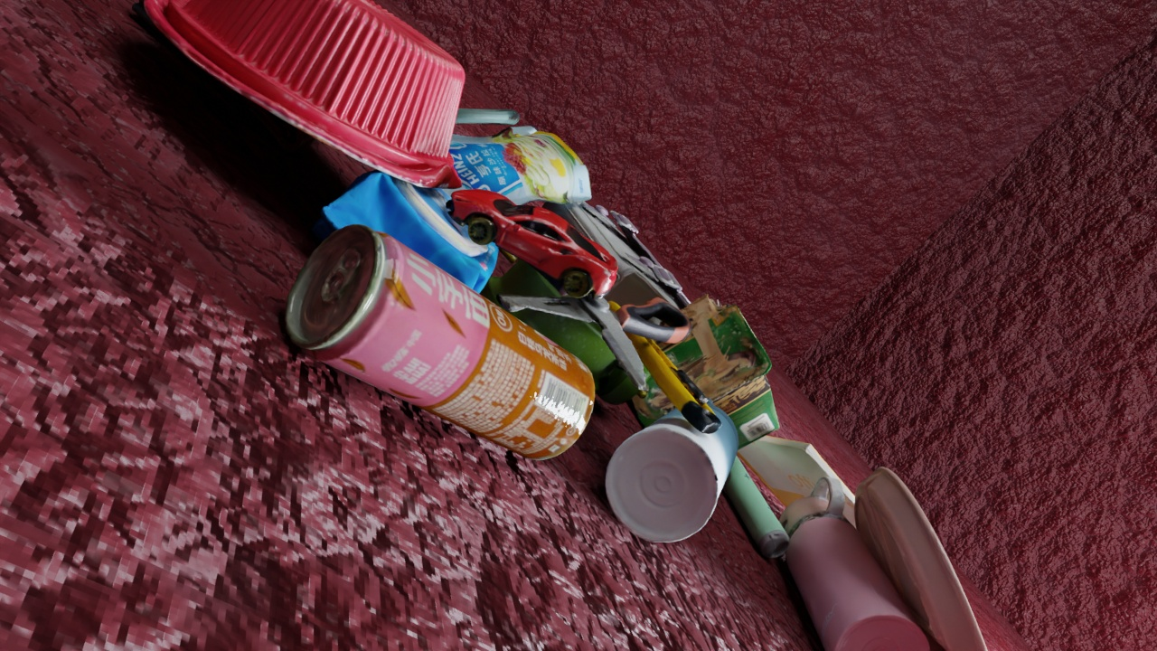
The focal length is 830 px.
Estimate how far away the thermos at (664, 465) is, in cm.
56.1
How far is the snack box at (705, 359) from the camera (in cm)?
74.0
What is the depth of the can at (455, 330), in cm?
37.5
